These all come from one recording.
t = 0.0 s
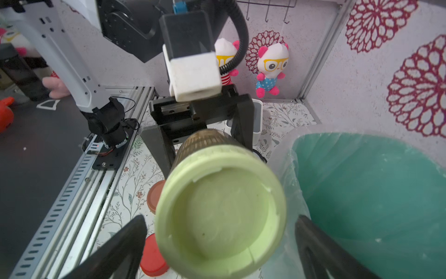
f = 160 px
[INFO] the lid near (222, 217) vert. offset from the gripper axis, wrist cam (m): up: 0.013
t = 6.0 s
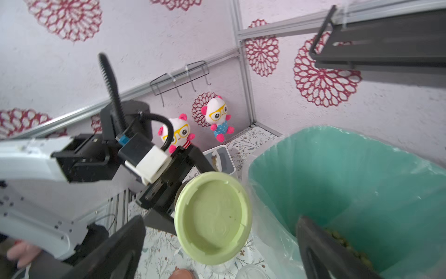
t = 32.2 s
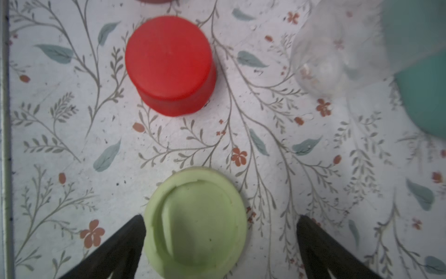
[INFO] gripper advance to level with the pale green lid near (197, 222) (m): 0.024
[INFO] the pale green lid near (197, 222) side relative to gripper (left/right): left
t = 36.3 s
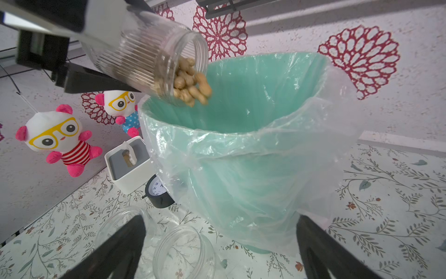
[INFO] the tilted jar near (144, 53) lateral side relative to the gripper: left
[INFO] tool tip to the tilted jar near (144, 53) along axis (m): 0.097
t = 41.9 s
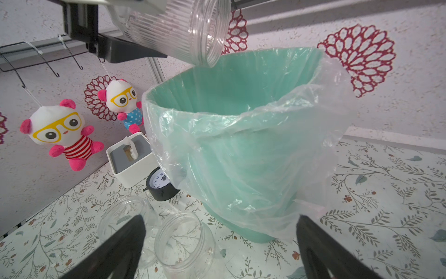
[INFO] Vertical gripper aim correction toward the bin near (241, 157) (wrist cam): up
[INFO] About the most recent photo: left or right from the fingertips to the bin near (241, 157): right
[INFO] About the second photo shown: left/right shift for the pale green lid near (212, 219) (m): left: 0.010
